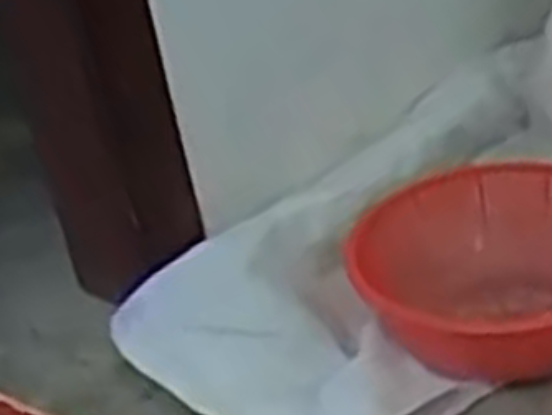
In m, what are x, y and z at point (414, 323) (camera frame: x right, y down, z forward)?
(0.158, 0.132, 1.489)

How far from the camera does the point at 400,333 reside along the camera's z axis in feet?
4.942

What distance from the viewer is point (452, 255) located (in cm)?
173.6

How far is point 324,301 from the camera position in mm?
1686

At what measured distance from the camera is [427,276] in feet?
5.546

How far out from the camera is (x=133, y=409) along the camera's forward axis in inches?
63.28

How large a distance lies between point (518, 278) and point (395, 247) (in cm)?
16.9

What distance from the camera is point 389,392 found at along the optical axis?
1.470m

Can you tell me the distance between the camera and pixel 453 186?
5.646 ft

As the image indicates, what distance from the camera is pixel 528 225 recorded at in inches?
67.77

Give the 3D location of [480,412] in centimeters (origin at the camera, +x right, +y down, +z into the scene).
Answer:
(23.2, 23.4, 147.9)

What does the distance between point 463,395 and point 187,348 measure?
0.344 meters

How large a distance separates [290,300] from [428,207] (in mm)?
214

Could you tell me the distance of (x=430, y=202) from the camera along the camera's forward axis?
1678mm

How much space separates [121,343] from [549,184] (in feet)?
1.959

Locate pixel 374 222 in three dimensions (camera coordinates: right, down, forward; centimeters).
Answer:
(12.3, 1.9, 163.8)
